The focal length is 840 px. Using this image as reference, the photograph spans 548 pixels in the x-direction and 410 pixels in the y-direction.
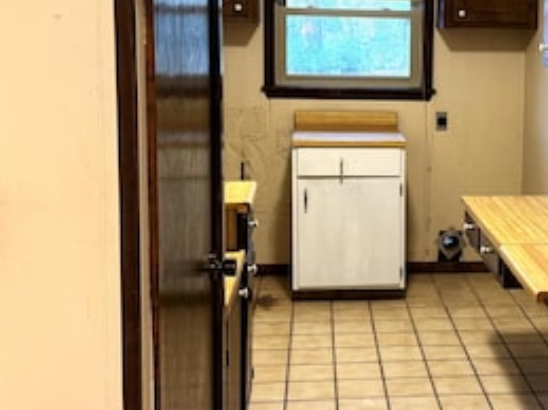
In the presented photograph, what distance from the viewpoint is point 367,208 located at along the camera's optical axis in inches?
188

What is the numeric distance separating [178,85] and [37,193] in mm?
454

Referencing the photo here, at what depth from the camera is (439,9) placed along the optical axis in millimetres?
4890

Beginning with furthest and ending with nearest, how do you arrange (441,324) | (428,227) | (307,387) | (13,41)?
1. (428,227)
2. (441,324)
3. (307,387)
4. (13,41)

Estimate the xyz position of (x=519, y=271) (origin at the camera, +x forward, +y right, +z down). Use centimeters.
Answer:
(252, 75, 21)

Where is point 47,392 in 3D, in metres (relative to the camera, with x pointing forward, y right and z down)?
(1.35, -0.32, 0.27)

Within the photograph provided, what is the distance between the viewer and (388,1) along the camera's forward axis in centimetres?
504

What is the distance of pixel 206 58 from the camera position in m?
2.08

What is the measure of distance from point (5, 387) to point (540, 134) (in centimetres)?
398

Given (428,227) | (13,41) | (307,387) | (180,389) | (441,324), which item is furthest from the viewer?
(428,227)

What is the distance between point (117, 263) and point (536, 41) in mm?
4121

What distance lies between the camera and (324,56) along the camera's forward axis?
5137 mm

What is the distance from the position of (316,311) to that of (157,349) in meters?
3.38

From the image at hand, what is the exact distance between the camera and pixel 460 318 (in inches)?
179

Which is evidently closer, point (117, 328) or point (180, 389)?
point (117, 328)

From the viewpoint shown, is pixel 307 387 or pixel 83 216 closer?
pixel 83 216

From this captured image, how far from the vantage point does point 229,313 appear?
281 centimetres

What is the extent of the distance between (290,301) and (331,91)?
4.18 feet

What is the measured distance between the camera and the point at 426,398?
358 centimetres

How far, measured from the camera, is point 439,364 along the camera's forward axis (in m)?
3.93

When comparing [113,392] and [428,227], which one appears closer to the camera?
[113,392]

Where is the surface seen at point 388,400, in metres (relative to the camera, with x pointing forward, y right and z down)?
(3.58, 0.49, 0.82)

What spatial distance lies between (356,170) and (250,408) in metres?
1.63
